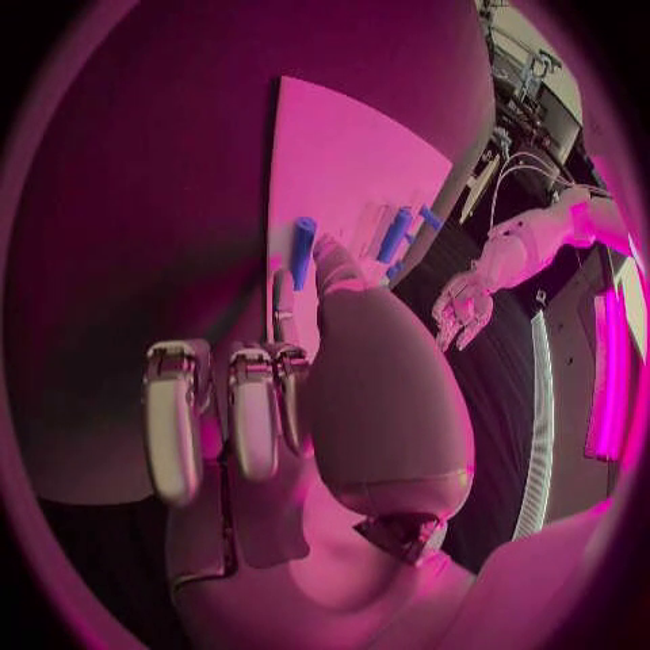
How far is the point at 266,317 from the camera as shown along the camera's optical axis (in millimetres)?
194

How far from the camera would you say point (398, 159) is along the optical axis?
0.152 meters

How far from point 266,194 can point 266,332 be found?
13.6 cm

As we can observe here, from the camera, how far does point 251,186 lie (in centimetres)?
9.2

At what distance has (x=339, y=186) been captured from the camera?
0.130 meters

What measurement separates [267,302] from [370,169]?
0.466 feet

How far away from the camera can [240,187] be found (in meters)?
0.087

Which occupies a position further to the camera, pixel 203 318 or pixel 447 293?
pixel 447 293

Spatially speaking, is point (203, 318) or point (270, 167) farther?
point (203, 318)

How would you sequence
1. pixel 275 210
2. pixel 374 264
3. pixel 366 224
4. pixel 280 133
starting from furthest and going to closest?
1. pixel 374 264
2. pixel 366 224
3. pixel 275 210
4. pixel 280 133

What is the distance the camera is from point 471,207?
109.2 centimetres

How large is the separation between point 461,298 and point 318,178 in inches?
15.50

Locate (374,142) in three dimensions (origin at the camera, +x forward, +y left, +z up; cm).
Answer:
(11.9, -4.6, 12.2)

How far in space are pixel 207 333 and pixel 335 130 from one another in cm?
15.9

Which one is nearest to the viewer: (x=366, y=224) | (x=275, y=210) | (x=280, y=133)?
(x=280, y=133)

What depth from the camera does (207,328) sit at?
13.6cm

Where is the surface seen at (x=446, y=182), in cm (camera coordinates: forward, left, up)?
(31.0, -29.2, 26.3)

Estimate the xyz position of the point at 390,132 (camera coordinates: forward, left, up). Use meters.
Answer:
(0.120, -0.063, 0.138)

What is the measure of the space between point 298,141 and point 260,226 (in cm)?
5.3

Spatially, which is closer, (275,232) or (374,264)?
(275,232)

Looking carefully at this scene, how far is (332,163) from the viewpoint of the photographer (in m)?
0.111

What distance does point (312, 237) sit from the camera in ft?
0.430

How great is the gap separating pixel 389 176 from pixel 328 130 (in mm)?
103
